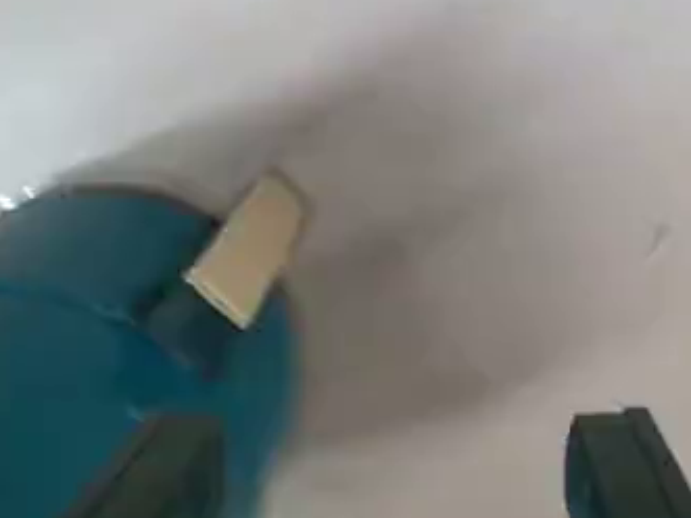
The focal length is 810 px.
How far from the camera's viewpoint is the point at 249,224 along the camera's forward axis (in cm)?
41.1

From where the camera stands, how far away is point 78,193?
480 millimetres

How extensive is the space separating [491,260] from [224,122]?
0.588 feet

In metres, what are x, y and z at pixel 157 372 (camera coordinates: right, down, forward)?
(-0.080, 0.048, 0.368)

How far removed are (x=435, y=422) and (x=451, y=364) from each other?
0.046 meters

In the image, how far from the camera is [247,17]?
447 mm

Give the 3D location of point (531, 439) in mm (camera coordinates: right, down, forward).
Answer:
(125, 121, 546)

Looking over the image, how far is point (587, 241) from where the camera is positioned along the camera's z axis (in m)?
0.480

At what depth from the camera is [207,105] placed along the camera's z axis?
0.471 meters

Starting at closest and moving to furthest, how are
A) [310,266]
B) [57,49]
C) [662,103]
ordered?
[662,103]
[57,49]
[310,266]

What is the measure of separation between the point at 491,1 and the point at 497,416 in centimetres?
27.2

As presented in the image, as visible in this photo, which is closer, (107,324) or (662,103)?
(107,324)

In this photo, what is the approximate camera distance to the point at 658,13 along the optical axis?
0.418 m

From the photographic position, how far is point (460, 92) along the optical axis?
451 mm

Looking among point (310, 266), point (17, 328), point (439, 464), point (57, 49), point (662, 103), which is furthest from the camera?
point (439, 464)

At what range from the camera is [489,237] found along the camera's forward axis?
19.17 inches

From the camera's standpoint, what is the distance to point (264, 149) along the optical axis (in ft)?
1.572

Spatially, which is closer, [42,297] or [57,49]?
[42,297]

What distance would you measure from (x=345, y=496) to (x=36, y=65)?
34.2 cm

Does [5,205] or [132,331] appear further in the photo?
[5,205]

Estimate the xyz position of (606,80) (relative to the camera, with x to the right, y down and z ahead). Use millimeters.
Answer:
(148, -101, 437)

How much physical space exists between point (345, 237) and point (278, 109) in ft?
0.287
